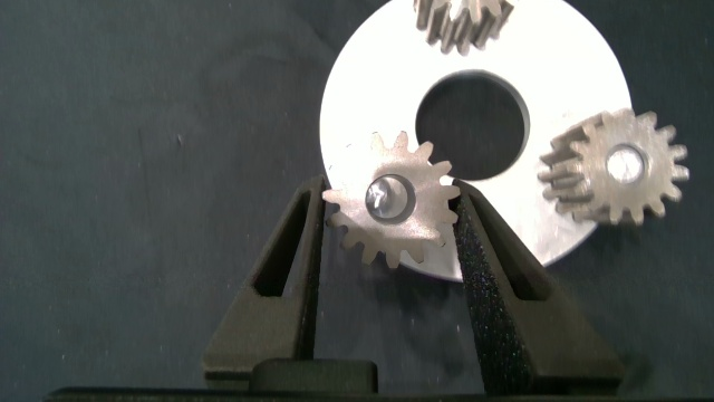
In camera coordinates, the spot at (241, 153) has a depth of 18.0 centimeters.
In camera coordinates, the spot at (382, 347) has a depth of 17.2 centimeters.
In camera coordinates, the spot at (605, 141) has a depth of 13.4 centimeters.
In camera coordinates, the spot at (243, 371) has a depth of 6.4 centimeters.
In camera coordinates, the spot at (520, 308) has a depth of 7.5 centimeters.
